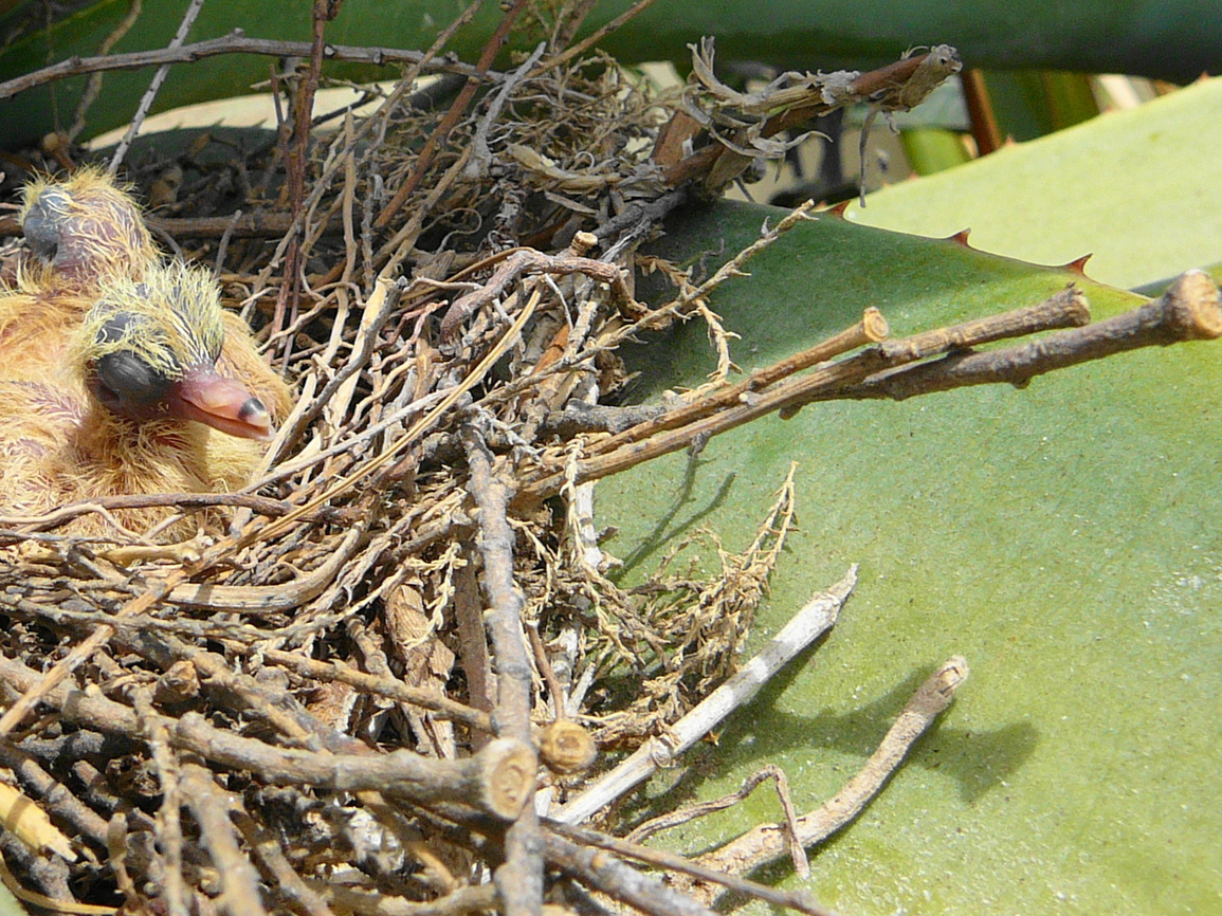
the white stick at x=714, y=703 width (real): 0.005 m
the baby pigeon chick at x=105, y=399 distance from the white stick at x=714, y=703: 0.137 m
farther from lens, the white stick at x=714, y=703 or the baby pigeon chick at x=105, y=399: the baby pigeon chick
